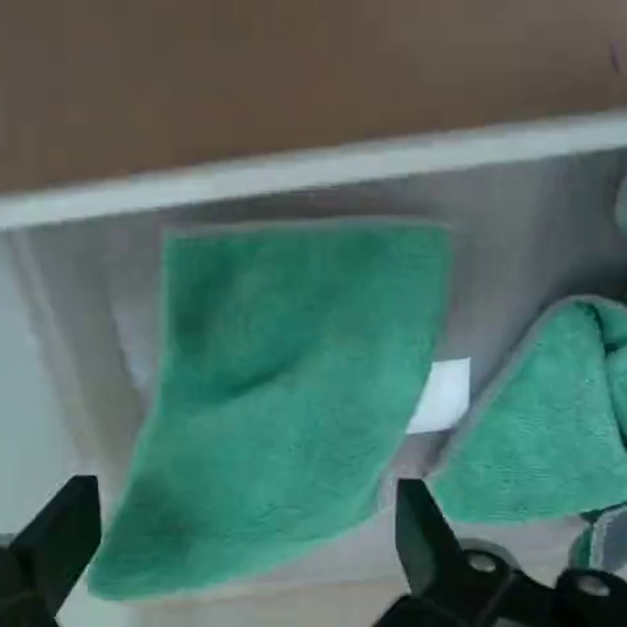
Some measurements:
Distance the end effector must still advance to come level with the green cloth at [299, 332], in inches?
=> 1.5 inches
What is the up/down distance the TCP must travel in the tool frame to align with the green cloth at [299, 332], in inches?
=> up 1.6 inches
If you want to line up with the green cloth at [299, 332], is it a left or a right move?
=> right
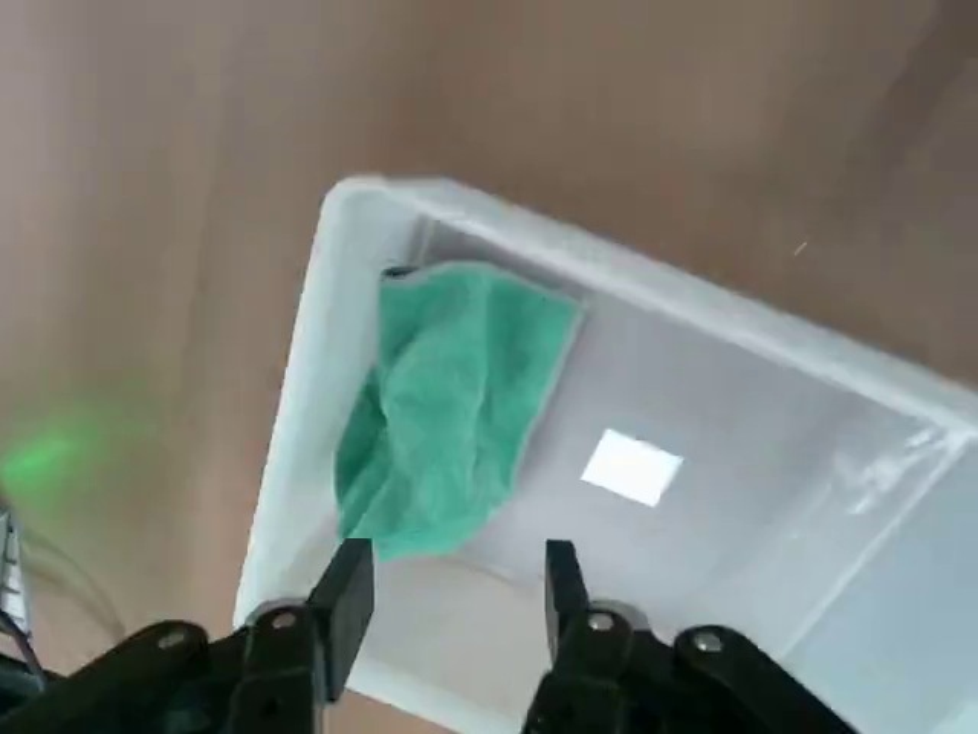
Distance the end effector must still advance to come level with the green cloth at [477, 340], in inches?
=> 5.6 inches
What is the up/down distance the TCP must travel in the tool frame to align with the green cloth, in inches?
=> up 2.0 inches
